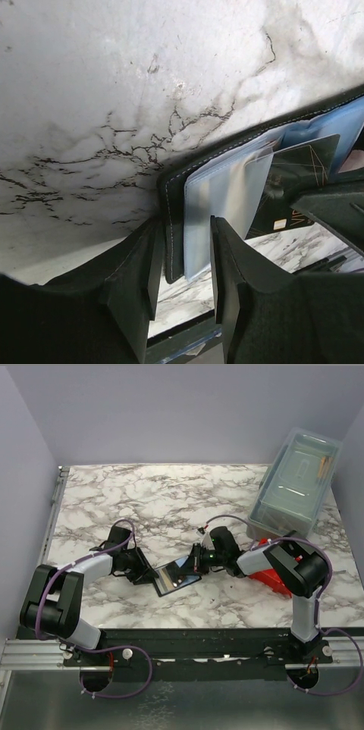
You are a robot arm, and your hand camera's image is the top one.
Operator: Which way should I jog the tool to line it up with the card at (298, 170), left or right? Reply in plain English.
Robot: Right, judging by the image.
Operator: Checking alignment with the blue sleeve at (215, 205): does the arm go left or right? Reply in plain English.
Robot: The blue sleeve at (215, 205)? right.
Operator: How far does the TCP still need to travel forward to reach the level of the blue sleeve at (215, 205)? Reply in plain English.
Robot: Still 9 millimetres.
Operator: How far should I advance the hand so its fingertips are level with the card at (298, 170)? Reply in plain English.
Robot: 33 millimetres along the approach axis.
